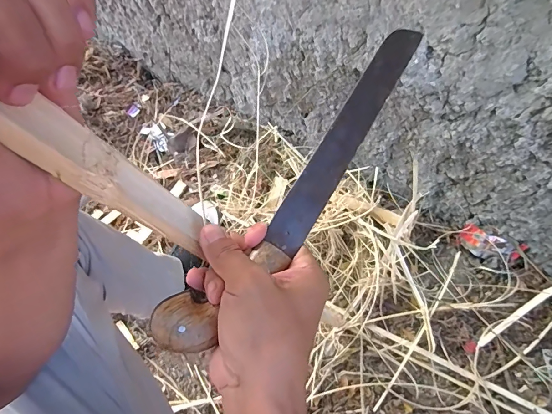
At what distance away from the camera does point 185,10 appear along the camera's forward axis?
84.6cm

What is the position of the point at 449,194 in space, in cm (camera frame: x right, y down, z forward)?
(37.3, -2.6, 74.6)

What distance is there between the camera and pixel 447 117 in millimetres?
626

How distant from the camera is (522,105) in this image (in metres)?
0.532

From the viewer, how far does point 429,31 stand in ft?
1.782

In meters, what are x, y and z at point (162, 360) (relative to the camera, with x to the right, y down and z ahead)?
(-0.240, 0.328, 0.757)

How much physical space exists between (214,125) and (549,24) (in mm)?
735

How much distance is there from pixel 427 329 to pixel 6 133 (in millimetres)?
716

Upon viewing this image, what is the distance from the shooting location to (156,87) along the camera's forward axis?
1107mm

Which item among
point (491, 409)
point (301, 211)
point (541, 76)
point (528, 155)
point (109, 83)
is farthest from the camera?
point (109, 83)

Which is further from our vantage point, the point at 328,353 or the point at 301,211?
the point at 328,353

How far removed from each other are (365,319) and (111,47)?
3.658ft

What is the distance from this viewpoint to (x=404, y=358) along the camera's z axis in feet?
2.234

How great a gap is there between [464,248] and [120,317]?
767 mm

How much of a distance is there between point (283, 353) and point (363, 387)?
0.579 metres

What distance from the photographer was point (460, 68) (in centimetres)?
54.7

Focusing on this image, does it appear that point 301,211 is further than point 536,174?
No

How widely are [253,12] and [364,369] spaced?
0.746 m

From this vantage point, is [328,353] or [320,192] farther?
[328,353]

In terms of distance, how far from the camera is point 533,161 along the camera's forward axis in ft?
1.879

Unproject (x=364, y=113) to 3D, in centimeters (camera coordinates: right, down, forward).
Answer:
(7.3, -7.6, 28.7)

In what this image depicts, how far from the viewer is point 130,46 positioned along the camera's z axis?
1.114 m

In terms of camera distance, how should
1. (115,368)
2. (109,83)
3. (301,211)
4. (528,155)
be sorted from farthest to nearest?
(109,83) → (528,155) → (115,368) → (301,211)
